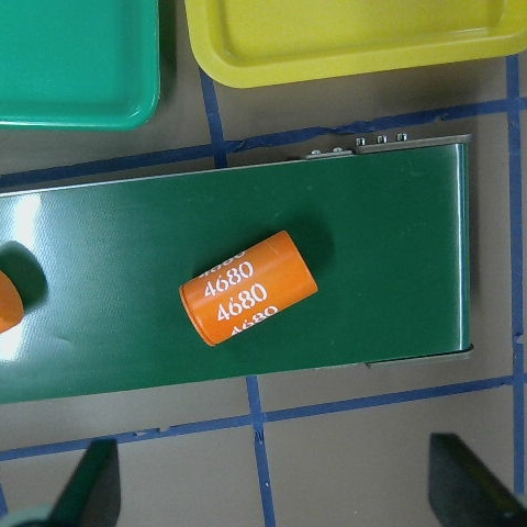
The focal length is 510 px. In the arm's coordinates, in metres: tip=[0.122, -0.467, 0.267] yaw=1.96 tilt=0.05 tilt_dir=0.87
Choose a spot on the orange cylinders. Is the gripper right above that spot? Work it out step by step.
Orange cylinders: pixel (248, 289)
Spot straight below the gripper: (245, 311)
Offset right in the image ≈ 0.003 m
Offset up in the image ≈ 0.015 m
Image right, in the arm's axes = (cos(yaw), sin(yaw)) = (cos(1.96), sin(1.96)) = (-0.379, 0.925)
Image up, in the arm's axes = (-sin(yaw), cos(yaw)) = (-0.925, -0.379)
Move = offset right × image right + offset up × image up = 0.003 × (-0.379, 0.925) + 0.015 × (-0.925, -0.379) = (-0.015, -0.003) m
Goal = tip + move = (0.122, -0.467) + (-0.015, -0.003) = (0.107, -0.470) m
Distance to move = √((-0.015)² + (-0.003)²) = 0.015 m
Lined up (within 0.02 m)? 0.015 < 0.02, so yes
